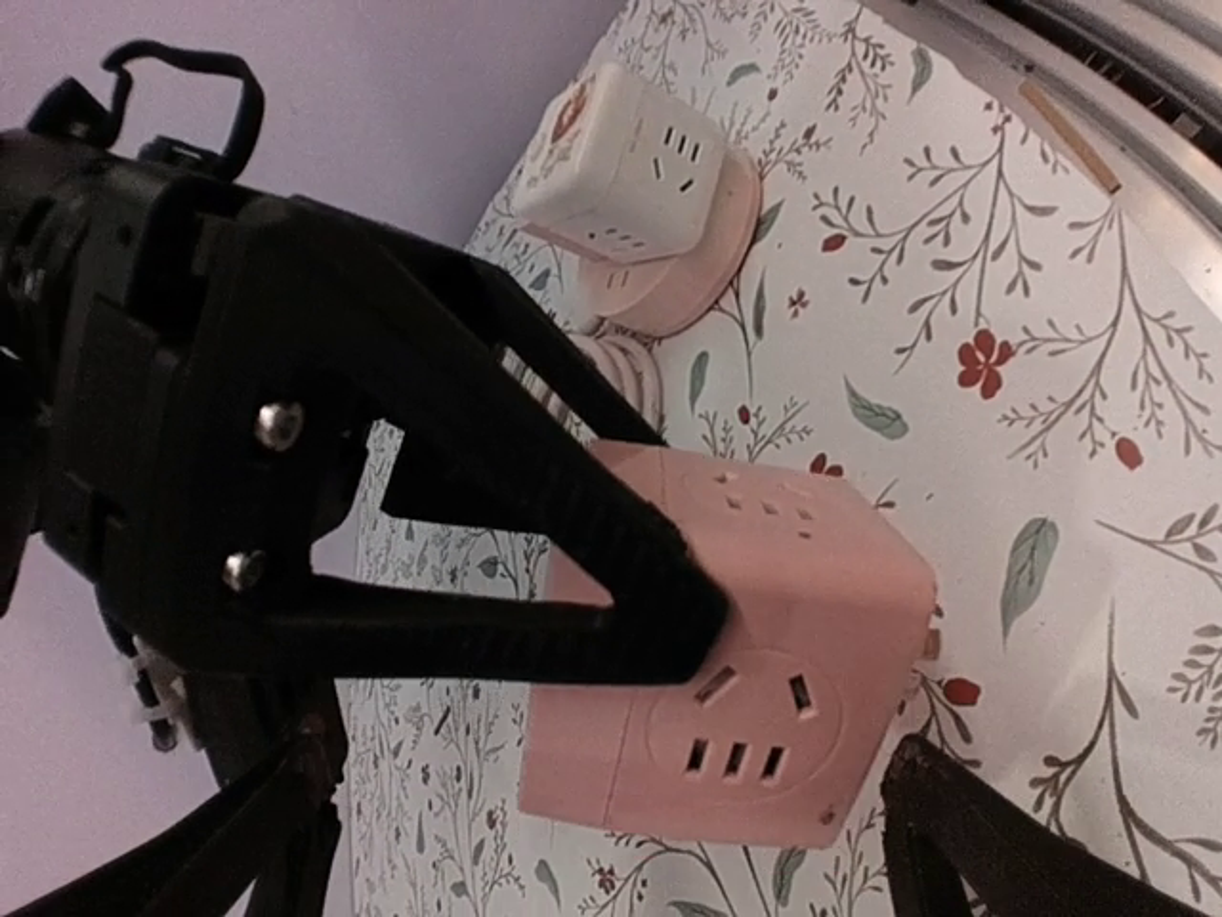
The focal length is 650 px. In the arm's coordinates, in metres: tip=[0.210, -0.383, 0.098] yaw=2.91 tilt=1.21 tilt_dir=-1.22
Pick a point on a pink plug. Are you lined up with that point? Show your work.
Pink plug: pixel (753, 753)
Going straight down, the gripper lands at: (607, 785)
Error right in the picture ≈ 0.015 m
Error up in the picture ≈ 0.005 m
Picture right, in the arm's axes = (cos(yaw), sin(yaw)) = (cos(2.91), sin(2.91)) = (-0.973, 0.230)
Picture up, in the arm's axes = (-sin(yaw), cos(yaw)) = (-0.230, -0.973)
Move = error right · picture right + error up · picture up = 0.015 · (-0.973, 0.230) + 0.005 · (-0.230, -0.973) = (-0.016, -0.001) m
New position = tip + move = (0.210, -0.383) + (-0.016, -0.001) = (0.194, -0.384) m
Distance to move = √((-0.016)² + (-0.001)²) = 0.016 m
Lined up (within 0.02 m)? 0.016 < 0.02, so yes
